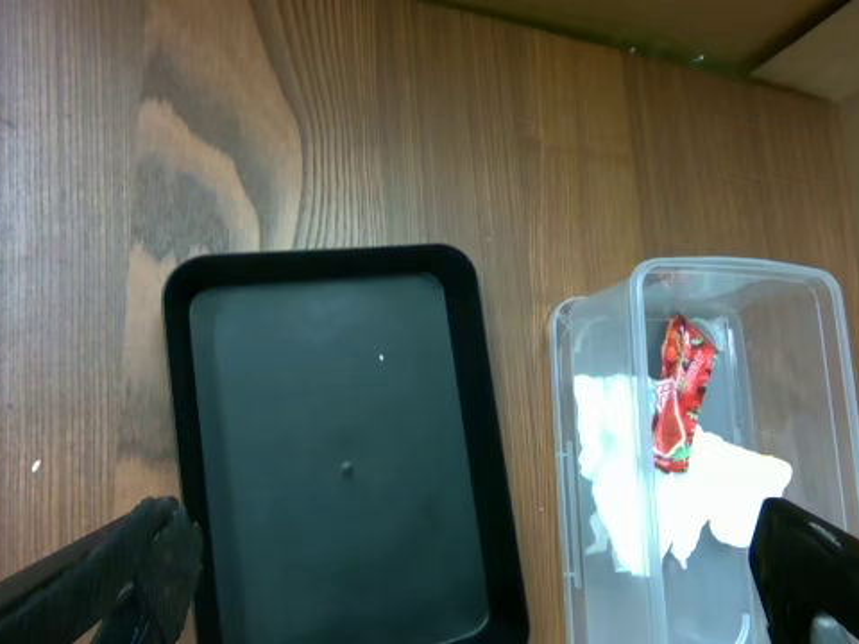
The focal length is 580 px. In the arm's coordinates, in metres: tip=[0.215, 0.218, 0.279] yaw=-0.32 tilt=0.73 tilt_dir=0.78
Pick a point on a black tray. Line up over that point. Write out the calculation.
Black tray: at (328, 364)
Spot straight below the gripper: (295, 453)
Offset right in the picture ≈ 0.018 m
Offset up in the picture ≈ 0.057 m
Picture right, in the arm's axes = (cos(yaw), sin(yaw)) = (cos(-0.32), sin(-0.32)) = (0.949, -0.315)
Picture up, in the arm's axes = (-sin(yaw), cos(yaw)) = (0.315, 0.949)
Move = offset right · picture right + offset up · picture up = 0.018 · (0.949, -0.315) + 0.057 · (0.315, 0.949) = (0.035, 0.048) m
New position = tip + move = (0.215, 0.218) + (0.035, 0.048) = (0.250, 0.266) m
Distance to move = √(0.035² + 0.048²) = 0.059 m
Already lined up (within 0.02 m)? 0.059 ≥ 0.02, so no
